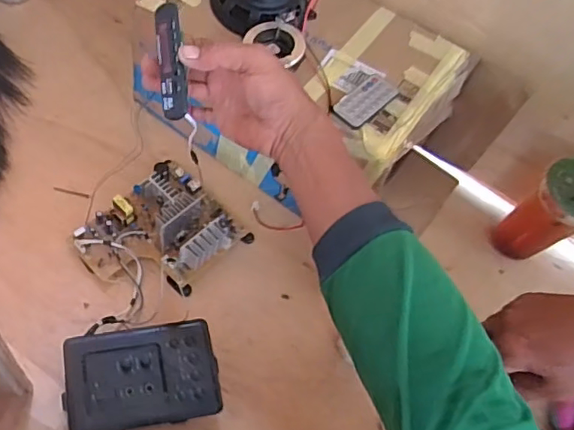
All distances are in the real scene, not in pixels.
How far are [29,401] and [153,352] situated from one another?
15.6 cm

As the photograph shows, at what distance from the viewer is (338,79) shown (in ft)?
2.279

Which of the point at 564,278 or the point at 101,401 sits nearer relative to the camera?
the point at 101,401

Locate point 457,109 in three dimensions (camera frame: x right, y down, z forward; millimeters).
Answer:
(225, -143, 820)

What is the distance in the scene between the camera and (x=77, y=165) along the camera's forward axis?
768 mm

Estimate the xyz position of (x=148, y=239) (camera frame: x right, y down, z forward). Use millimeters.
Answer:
(-185, 32, 722)

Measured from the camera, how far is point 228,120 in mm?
547

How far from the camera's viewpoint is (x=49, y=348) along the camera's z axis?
0.649m

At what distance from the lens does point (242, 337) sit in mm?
708

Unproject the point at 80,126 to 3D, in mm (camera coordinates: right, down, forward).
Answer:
(-308, -132, 800)

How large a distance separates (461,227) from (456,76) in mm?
229

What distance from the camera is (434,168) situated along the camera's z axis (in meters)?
0.877

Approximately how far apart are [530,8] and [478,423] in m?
0.505

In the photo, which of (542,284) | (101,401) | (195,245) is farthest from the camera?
(542,284)

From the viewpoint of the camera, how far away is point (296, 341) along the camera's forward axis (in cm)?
71.8

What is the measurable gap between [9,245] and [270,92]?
43.8 cm

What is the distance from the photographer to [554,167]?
29.48 inches

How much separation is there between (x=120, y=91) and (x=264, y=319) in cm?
41.3

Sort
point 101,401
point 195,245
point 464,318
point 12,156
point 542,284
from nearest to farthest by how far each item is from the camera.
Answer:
point 464,318 < point 101,401 < point 195,245 < point 12,156 < point 542,284

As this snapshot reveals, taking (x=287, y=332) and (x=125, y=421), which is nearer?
(x=125, y=421)

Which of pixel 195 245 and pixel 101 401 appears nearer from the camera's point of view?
pixel 101 401

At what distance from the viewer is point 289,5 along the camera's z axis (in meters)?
0.704

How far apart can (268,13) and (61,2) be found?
17.49 inches
